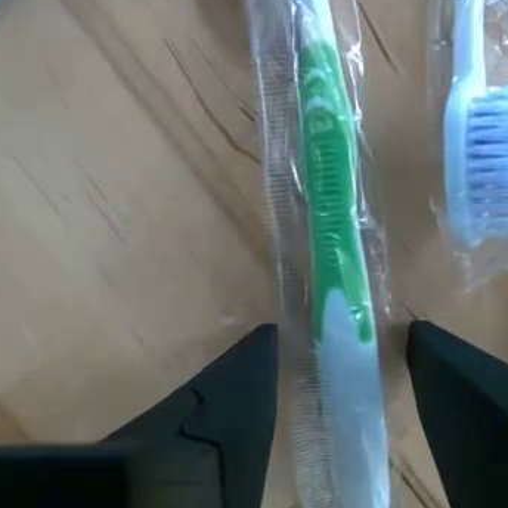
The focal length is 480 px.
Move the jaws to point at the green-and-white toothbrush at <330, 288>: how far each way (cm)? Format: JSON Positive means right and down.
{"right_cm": -0.6, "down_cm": -1.9}
